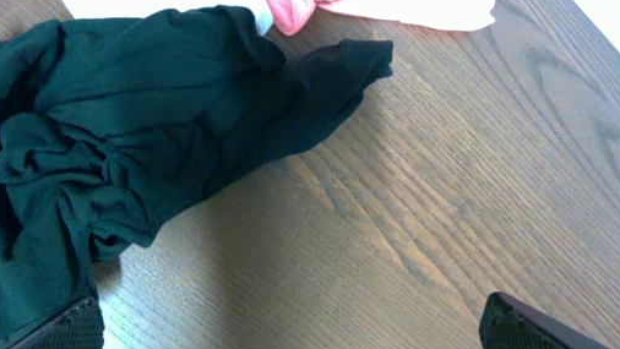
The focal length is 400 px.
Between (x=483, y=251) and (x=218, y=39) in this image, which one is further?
(x=483, y=251)

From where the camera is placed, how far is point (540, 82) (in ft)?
1.312

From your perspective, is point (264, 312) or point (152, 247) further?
point (264, 312)

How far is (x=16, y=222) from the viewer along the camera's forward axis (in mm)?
166

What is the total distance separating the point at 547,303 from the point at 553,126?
0.545 feet

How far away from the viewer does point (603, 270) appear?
1.319 feet

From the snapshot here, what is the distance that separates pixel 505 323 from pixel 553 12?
0.445 meters

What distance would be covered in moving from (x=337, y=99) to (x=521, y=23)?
10.75 inches

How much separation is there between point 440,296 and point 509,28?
26.1cm

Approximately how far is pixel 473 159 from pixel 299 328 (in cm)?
20.6

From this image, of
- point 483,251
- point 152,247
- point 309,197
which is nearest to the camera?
point 152,247

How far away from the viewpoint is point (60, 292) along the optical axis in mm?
169

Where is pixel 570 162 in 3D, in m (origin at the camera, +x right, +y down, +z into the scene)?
(0.253, -0.012, 0.402)

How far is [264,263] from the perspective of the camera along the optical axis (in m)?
0.269

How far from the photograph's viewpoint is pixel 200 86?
209mm

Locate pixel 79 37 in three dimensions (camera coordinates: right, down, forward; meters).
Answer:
(-0.123, -0.073, 0.202)

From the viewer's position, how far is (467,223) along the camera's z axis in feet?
1.124

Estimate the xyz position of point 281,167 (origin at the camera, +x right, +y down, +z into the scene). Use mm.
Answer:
(-21, -5, 282)

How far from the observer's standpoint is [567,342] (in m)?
0.069

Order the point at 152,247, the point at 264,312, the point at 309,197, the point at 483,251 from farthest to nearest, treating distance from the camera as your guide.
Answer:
the point at 483,251 > the point at 309,197 > the point at 264,312 > the point at 152,247

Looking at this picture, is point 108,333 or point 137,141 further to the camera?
point 108,333

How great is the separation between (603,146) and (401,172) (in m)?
0.252

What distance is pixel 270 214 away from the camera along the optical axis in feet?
0.901
